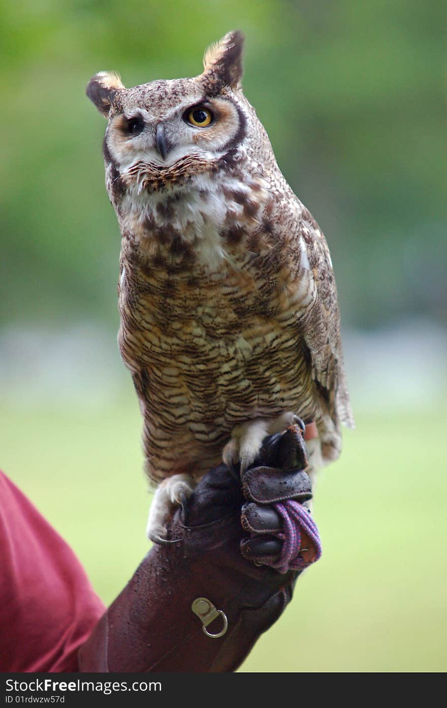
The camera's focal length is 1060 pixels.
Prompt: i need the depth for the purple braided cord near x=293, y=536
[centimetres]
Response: Roughly 118.0 cm

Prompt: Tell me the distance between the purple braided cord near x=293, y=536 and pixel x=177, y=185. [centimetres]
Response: Roughly 40.5 cm

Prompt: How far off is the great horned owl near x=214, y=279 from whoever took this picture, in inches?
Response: Roughly 43.7 in

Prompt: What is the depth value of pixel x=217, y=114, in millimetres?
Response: Roughly 1117 mm

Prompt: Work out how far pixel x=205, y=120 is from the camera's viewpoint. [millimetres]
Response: Roughly 1113 mm

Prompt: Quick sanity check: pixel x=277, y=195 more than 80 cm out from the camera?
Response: Yes

